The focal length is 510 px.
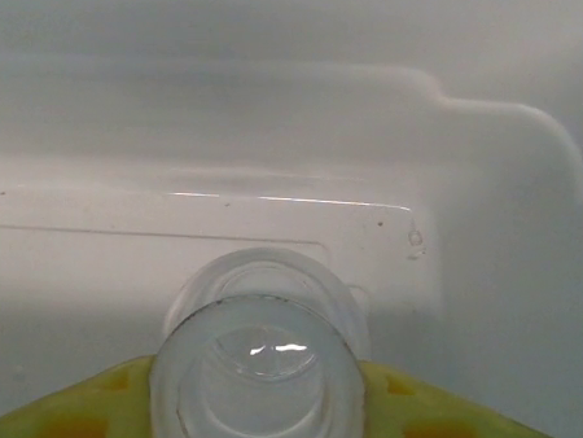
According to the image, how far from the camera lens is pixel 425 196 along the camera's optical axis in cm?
24.6

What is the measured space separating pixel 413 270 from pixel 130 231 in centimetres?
13.8

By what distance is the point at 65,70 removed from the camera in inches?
5.42

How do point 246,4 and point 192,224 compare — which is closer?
point 246,4

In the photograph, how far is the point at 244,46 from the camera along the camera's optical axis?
123mm

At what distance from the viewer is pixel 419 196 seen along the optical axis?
24.8 centimetres

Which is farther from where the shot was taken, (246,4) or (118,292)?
(118,292)

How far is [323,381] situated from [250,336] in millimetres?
14

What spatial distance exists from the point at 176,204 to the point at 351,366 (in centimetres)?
17.8

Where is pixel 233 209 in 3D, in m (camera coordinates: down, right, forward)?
(-0.005, -0.029, 0.246)

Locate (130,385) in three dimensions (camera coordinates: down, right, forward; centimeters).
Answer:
(2.6, -2.5, 7.8)

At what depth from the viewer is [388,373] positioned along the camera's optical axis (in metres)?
0.09

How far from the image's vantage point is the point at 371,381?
3.23 inches

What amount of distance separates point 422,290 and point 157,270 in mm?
126

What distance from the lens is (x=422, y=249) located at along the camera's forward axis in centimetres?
24.6

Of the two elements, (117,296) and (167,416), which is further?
(117,296)

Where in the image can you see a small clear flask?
(257,395)

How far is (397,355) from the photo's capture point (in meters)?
0.24
